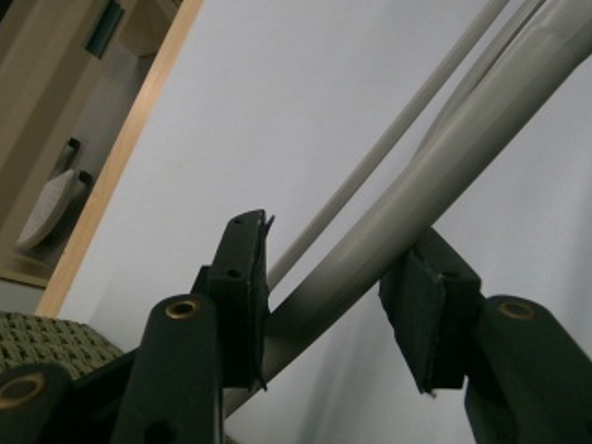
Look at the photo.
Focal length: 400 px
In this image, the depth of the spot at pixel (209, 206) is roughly 0.337 metres.
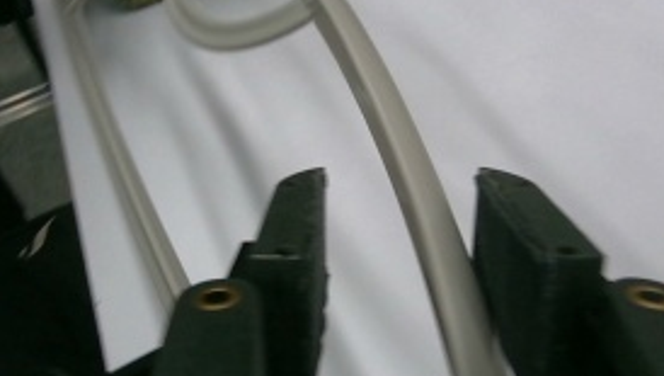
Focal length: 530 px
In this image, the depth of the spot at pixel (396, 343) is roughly 0.226 metres.
